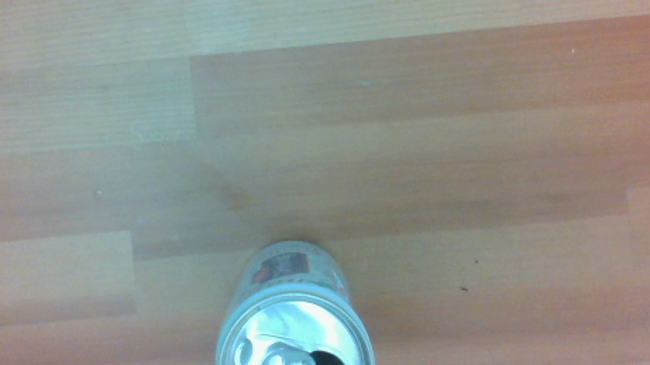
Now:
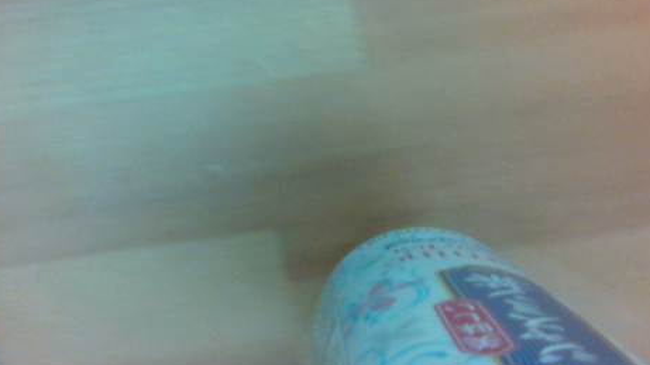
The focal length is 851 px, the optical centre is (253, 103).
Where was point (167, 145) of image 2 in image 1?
[72, 178]
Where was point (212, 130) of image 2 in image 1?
[98, 172]
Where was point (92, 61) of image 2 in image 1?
[35, 127]
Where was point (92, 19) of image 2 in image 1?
[37, 103]
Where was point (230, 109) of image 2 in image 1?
[110, 161]
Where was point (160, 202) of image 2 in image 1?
[65, 210]
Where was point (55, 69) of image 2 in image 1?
[14, 130]
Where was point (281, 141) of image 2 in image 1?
[137, 182]
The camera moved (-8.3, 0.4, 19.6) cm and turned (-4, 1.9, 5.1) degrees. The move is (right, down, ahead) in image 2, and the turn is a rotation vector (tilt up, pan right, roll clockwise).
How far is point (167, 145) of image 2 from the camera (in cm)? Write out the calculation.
Match in image 1: (72, 178)
Lens distortion: small
Corrected for the turn = (72, 178) rotated by (4, -1.9, -5.1) degrees = (48, 136)
Parallax in x = 48 - 167 = -119 px
Pixels from centre = 48 - 253 = -205 px
Depth = (focal length · move right - pixels from centre · move ahead) / parallax = (851 · (-8.3) - (-205) · 19.6) / (-119) = (-7063.3 - (-4018)) / (-119) = -3045.3 / (-119) = 25.6 cm
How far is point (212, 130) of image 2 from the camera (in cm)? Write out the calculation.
Match in image 1: (98, 172)
Lens distortion: small
Corrected for the turn = (98, 172) rotated by (4, -1.9, -5.1) degrees = (73, 128)
Parallax in x = 73 - 212 = -139 px
Pixels from centre = 73 - 253 = -180 px
Depth = (focal length · move right - pixels from centre · move ahead) / parallax = (851 · (-8.3) - (-180) · 19.6) / (-139) = (-7063.3 - (-3528)) / (-139) = -3535.3 / (-139) = 25.4 cm
